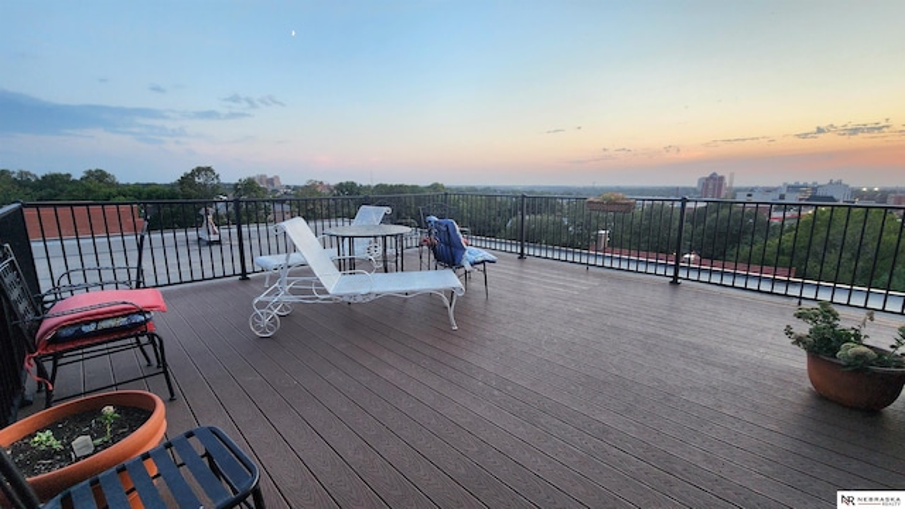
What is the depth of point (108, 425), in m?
1.362
